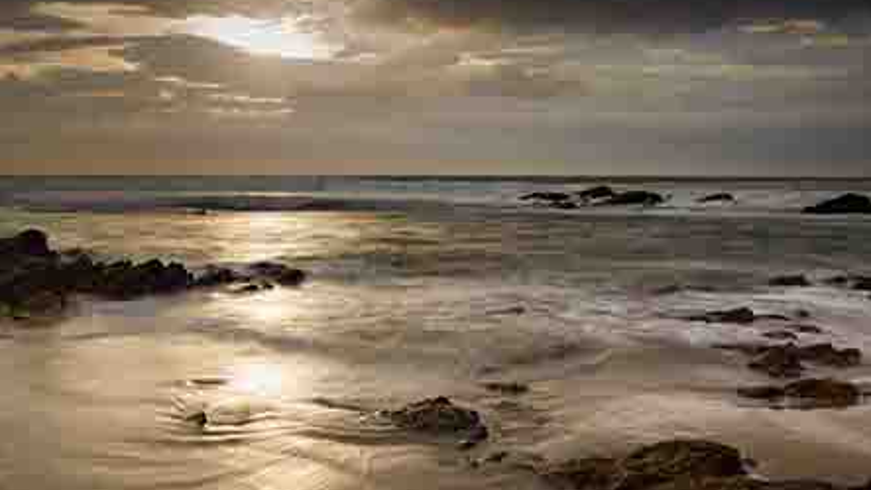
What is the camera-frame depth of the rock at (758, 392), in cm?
584.6
